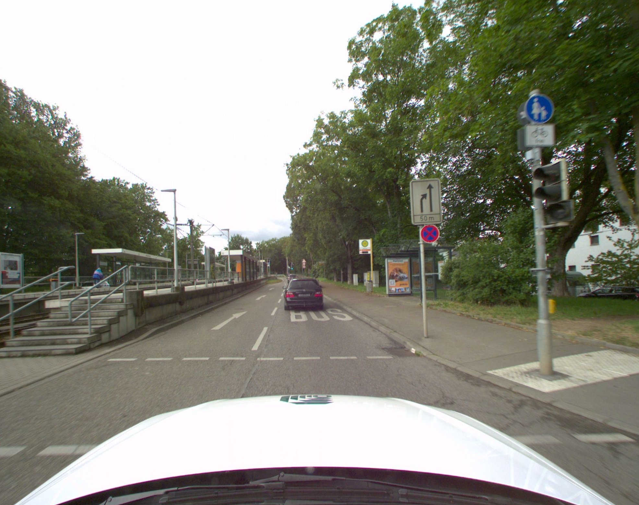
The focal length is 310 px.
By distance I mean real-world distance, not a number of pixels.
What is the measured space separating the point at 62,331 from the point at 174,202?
666cm

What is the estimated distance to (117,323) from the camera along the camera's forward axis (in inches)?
292

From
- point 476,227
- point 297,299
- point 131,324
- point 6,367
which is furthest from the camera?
point 476,227

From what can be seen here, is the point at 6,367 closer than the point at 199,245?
Yes

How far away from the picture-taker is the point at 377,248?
75.0ft

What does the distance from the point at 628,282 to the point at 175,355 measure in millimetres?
30918

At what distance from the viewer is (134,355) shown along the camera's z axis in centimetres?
592

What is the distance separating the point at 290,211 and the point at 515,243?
24.3 m

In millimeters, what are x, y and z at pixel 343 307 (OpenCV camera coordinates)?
(1094, 2634, 15030)

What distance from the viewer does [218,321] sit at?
10.8 m

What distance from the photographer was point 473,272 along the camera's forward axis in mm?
10967

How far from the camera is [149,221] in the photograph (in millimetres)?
51040

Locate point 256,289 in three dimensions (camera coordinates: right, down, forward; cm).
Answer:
(-674, 391, 3254)

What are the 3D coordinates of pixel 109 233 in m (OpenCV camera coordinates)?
(-29.69, -2.59, 43.05)

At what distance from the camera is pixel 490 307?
1079cm

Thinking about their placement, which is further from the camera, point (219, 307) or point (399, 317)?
point (219, 307)

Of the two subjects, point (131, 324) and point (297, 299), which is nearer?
point (131, 324)

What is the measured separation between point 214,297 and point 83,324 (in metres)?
10.0

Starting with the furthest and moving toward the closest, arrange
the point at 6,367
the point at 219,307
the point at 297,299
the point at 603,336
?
the point at 219,307, the point at 297,299, the point at 603,336, the point at 6,367

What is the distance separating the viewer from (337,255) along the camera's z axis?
105 ft

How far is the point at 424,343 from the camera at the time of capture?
669 cm

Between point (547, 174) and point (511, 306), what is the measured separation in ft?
23.5

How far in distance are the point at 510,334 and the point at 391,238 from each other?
15.0 meters
